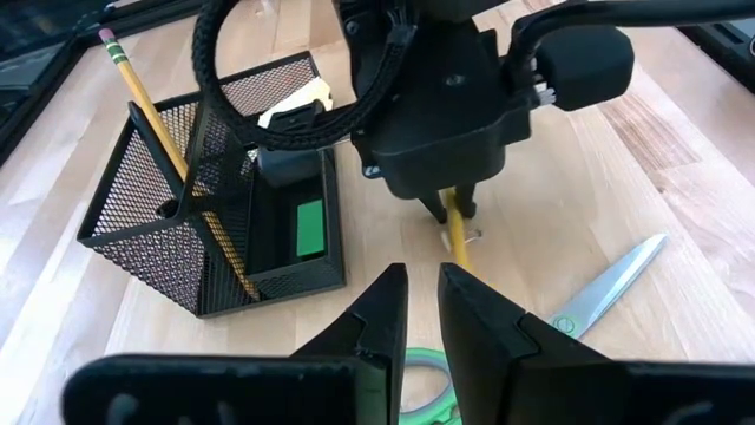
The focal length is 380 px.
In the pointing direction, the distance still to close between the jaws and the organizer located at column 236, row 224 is 11.7 cm.
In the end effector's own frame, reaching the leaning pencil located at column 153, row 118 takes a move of 14.6 cm left, 3.3 cm up and 13.5 cm forward.
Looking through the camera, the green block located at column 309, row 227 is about 26.6 cm away.
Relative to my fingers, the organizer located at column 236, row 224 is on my left.
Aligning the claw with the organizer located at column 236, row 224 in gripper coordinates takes 9.8 cm left and 2.7 cm down.
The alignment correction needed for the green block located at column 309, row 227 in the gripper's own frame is 6.0 cm left and 4.2 cm down.
